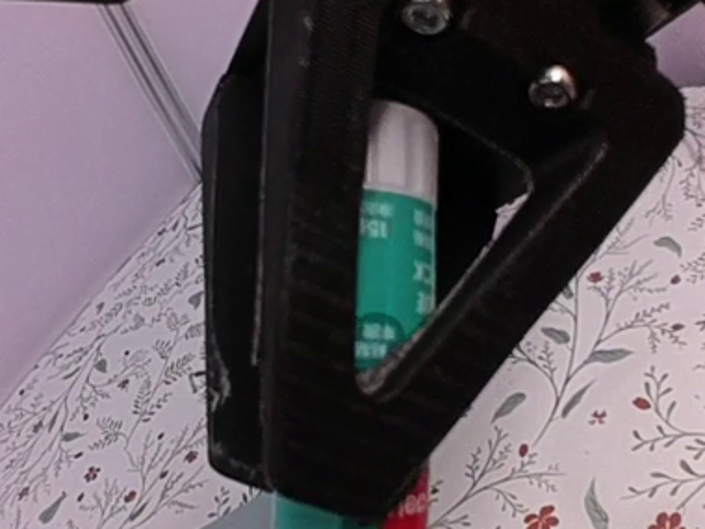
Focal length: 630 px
### How far into the scene is the spot at x=279, y=405, counting from the camera (m)? Answer in a sentence.
The spot at x=279, y=405 lies at roughly 0.071 meters from the camera.

### Find the distance between the spot at x=214, y=357 and the camera. (Unit: m) Answer in a sentence.
The spot at x=214, y=357 appears at a camera distance of 0.106 meters.

### depth check: the spot at x=255, y=323 vs the spot at x=498, y=290, which is farther
Answer in a sentence.
When the spot at x=255, y=323 and the spot at x=498, y=290 are compared by camera distance, the farther is the spot at x=255, y=323.

